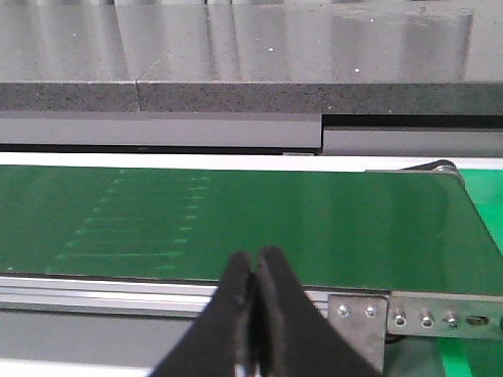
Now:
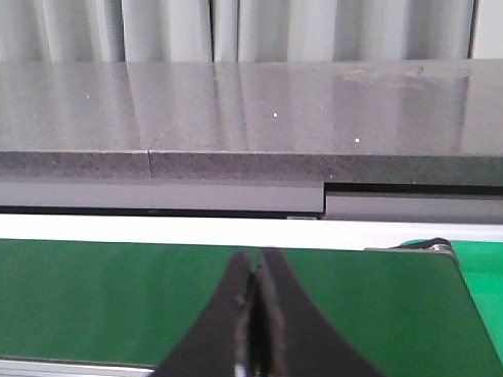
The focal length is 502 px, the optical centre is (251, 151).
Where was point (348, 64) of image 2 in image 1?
[347, 5]
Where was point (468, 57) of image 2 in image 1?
out of view
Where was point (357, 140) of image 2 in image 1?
[357, 70]
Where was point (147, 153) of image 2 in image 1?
[135, 84]
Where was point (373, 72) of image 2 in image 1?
[373, 12]
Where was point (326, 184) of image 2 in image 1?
[324, 116]
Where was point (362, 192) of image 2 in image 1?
[361, 126]
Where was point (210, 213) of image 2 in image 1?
[203, 148]
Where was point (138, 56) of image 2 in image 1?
out of view
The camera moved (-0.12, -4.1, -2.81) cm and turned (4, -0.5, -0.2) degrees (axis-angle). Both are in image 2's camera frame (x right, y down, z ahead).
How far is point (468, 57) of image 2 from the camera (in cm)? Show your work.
In image 1: out of view, so can't triangulate
Depth ~ 121.3 cm
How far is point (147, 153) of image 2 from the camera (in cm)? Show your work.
In image 1: (135, 84)
Lens distortion: small
With the camera's turn undone = (135, 84) rotated by (-4, 0.5, 0.2) degrees = (141, 119)
Parallax in y = 119 - 153 = -34 px
Pixels from centre = 119 - 151 = -32 px
Depth = (focal length * move down - pixels from centre * move ahead) / parallax = (502 * (-4.1) - (-32) * (-2.81)) / (-34) = (-2058.2 - 89.92) / (-34) = -2148.12 / (-34) = 63.2 cm
